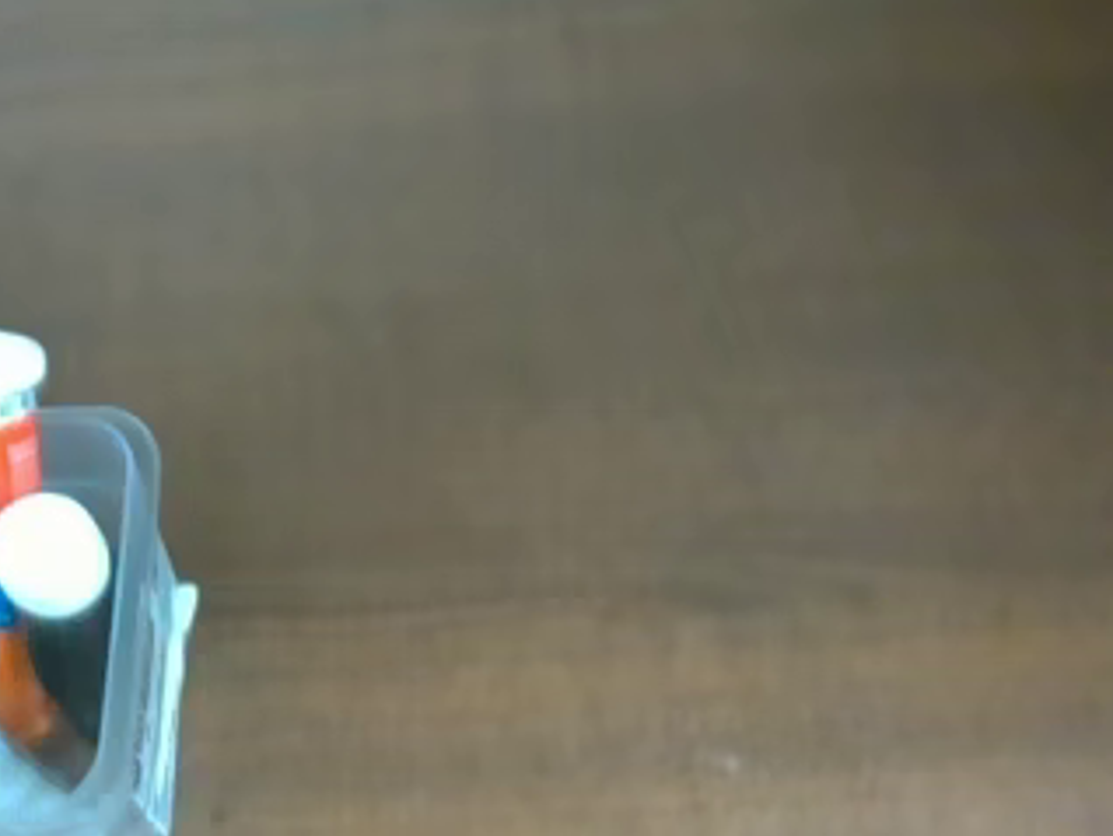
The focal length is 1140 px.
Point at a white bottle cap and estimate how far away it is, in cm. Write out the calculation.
Location: (50, 557)
Edge pixels: (21, 502), (77, 615)
Apparent span = √((77 - 21)² + (615 - 502)²) = 126 px
True span ≈ 3.4 cm
Distance = focal length × true span / apparent span = 1140 × 3.4 / 126 = 30.8 cm
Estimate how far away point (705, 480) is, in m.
0.45
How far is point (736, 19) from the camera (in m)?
0.58
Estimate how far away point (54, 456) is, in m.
0.35
